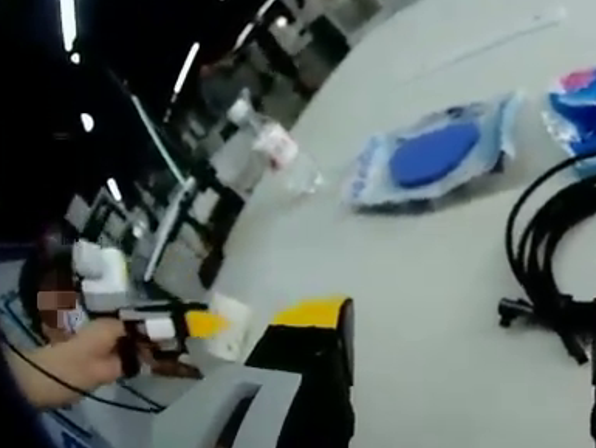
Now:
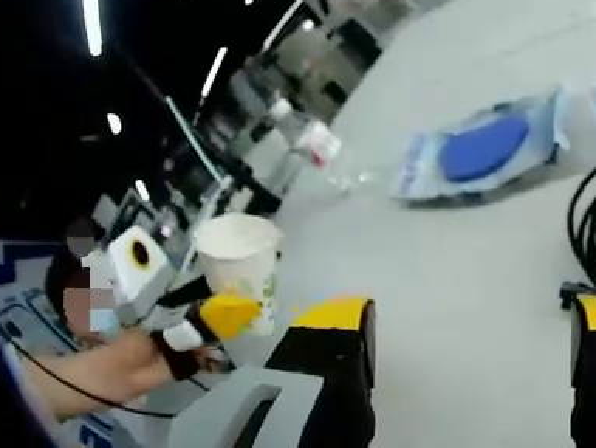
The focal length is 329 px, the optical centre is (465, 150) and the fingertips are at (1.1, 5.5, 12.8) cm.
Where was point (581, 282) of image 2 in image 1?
[520, 299]
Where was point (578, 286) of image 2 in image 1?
[517, 303]
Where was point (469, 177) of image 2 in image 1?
[417, 184]
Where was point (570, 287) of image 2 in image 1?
[510, 304]
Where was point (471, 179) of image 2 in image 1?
[418, 185]
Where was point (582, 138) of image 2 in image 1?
[530, 146]
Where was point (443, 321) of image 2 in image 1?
[386, 332]
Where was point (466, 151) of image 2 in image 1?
[415, 156]
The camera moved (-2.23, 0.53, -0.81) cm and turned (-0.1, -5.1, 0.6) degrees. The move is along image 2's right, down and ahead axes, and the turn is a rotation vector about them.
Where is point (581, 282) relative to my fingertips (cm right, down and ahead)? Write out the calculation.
In image 1: (520, 299)
Lens distortion: too large to triangulate
Depth by eye ≈ 18.3 cm
Right of the camera ≈ 7.2 cm
Down from the camera ≈ 8.2 cm
Offset = (right, down, depth) − fingertips = (7.2, 8.2, 18.3) − (1.1, 5.5, 12.8) = (6.1, 2.7, 5.5) cm
Between the fingers? no
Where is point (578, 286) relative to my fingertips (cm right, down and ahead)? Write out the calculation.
In image 1: (517, 303)
Lens distortion: too large to triangulate
Depth by eye ≈ 17.8 cm
Right of the camera ≈ 6.8 cm
Down from the camera ≈ 8.1 cm
Offset = (right, down, depth) − fingertips = (6.8, 8.1, 17.8) − (1.1, 5.5, 12.8) = (5.7, 2.6, 5.0) cm
Between the fingers? no
